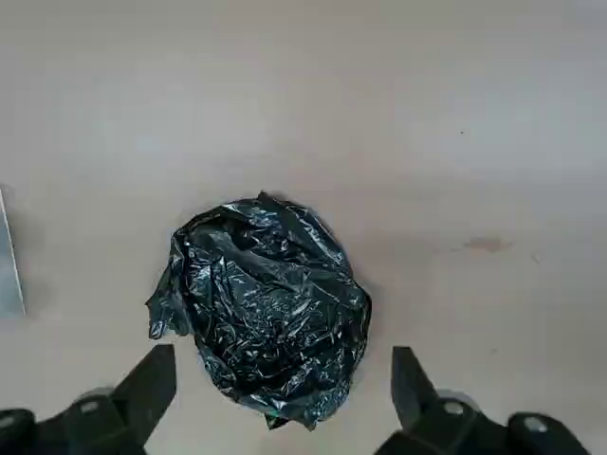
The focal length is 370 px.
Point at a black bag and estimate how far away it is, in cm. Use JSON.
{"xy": [283, 343], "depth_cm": 64.4}
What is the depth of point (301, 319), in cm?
63.9
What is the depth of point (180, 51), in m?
0.555
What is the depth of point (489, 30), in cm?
55.7
